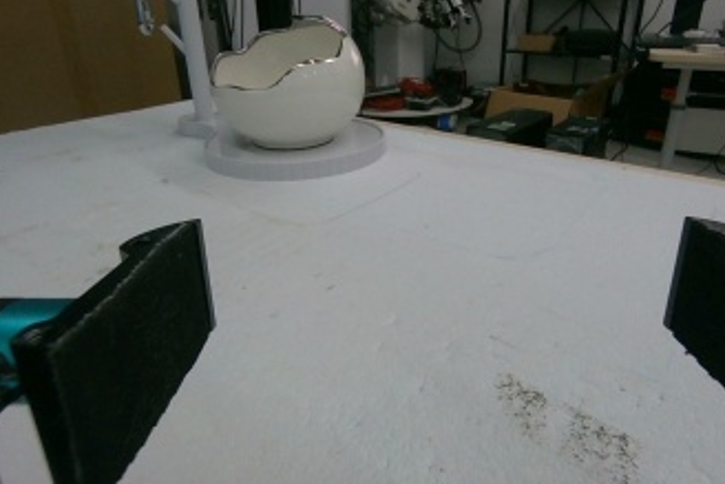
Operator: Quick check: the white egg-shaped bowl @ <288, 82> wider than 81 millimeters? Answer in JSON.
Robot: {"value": true}
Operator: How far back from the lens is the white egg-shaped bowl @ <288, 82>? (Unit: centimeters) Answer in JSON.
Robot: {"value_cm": 37.0}
